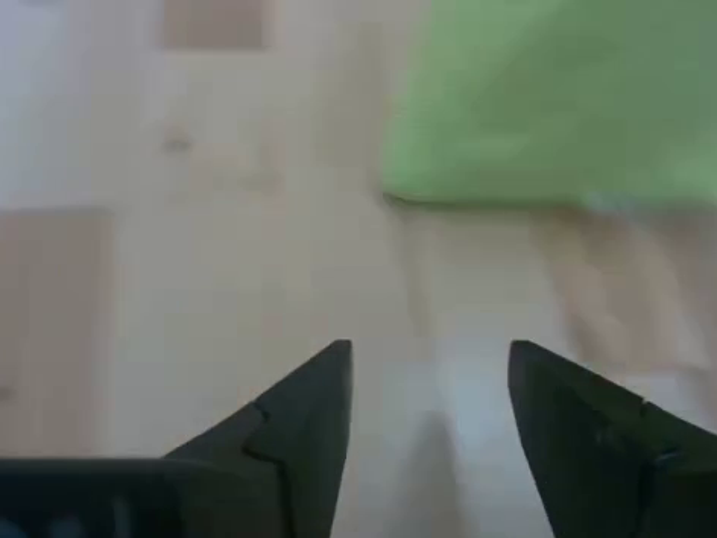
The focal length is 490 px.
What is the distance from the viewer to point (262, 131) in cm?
18.2

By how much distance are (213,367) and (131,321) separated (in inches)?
1.11

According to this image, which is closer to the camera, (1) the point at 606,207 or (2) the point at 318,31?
(1) the point at 606,207

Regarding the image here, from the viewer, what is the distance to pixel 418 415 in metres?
0.136

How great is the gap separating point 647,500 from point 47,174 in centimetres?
18.6

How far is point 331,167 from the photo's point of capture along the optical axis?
0.176m

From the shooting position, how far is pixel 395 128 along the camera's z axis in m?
0.187

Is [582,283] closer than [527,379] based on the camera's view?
No

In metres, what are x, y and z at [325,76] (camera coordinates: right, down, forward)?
(-0.013, -0.077, 0.199)

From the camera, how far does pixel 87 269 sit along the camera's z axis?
15.2 cm

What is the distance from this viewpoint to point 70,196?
0.164 metres

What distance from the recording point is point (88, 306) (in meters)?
0.146

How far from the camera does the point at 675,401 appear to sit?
0.467ft

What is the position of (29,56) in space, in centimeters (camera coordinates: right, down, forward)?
(-12.4, -8.0, 19.2)

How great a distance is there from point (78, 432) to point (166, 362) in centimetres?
2.7

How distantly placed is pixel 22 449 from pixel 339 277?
94 mm

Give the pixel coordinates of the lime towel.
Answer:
[611, 102]

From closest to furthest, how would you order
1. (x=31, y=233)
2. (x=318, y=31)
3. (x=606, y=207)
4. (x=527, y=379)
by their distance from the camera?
(x=527, y=379) → (x=31, y=233) → (x=606, y=207) → (x=318, y=31)
